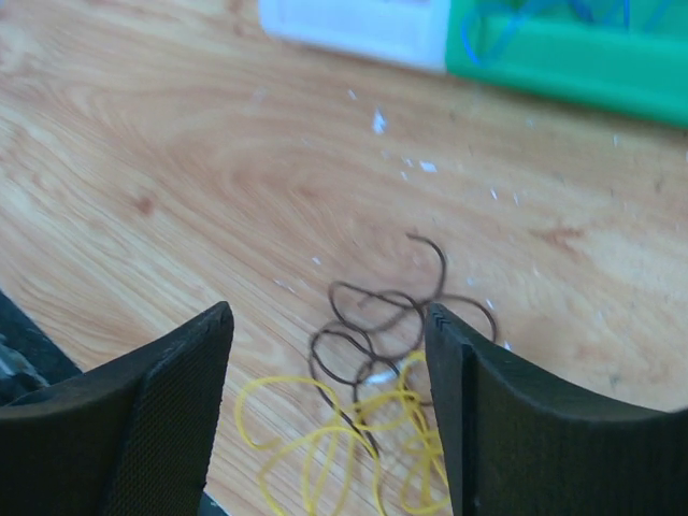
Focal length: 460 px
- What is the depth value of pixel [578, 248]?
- roughly 20.7 centimetres
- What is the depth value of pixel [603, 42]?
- roughly 17.9 centimetres
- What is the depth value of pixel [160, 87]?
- roughly 34.7 centimetres
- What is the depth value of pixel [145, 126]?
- roughly 34.3 centimetres
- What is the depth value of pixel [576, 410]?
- roughly 6.5 centimetres
